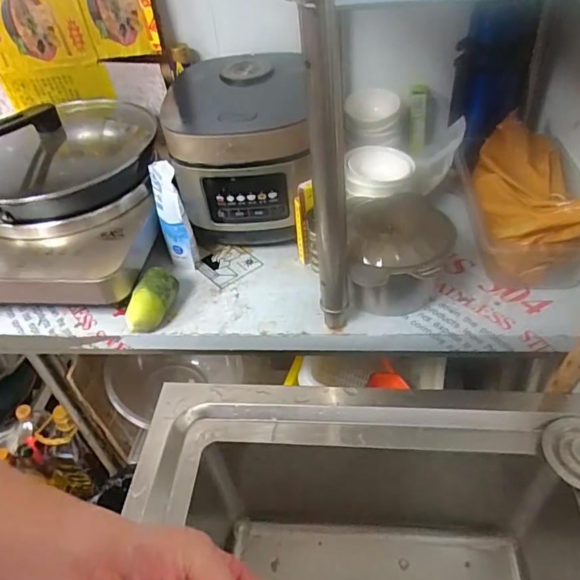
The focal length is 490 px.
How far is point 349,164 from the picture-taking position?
79.5cm

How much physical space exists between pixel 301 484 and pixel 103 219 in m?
0.501

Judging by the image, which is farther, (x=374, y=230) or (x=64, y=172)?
(x=64, y=172)

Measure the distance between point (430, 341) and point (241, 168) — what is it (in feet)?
1.185

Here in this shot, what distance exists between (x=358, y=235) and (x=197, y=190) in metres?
0.265

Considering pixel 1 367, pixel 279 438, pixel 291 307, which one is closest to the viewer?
pixel 279 438

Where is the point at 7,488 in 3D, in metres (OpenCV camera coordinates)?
(-0.196, 0.137, 0.345)

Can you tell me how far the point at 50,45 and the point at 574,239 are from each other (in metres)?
0.929

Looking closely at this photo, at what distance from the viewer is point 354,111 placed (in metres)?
0.898

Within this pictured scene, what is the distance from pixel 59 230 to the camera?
756mm

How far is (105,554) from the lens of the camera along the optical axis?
32.9 centimetres

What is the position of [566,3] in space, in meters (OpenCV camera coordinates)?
(0.404, -0.418, 0.695)

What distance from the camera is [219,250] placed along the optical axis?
85.6cm

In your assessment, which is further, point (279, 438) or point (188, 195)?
point (188, 195)

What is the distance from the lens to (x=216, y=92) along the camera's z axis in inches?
33.07

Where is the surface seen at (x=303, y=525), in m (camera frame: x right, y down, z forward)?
(0.019, 0.352, 0.746)

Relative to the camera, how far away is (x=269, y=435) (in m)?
0.600

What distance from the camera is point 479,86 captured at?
86.8 cm

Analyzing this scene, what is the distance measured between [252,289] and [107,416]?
0.564 m

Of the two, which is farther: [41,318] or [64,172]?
[64,172]

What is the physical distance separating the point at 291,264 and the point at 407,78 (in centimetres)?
41.4

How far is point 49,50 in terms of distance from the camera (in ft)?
2.879

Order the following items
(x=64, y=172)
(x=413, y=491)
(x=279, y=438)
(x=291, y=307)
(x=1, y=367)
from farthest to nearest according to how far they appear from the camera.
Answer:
1. (x=1, y=367)
2. (x=64, y=172)
3. (x=291, y=307)
4. (x=413, y=491)
5. (x=279, y=438)
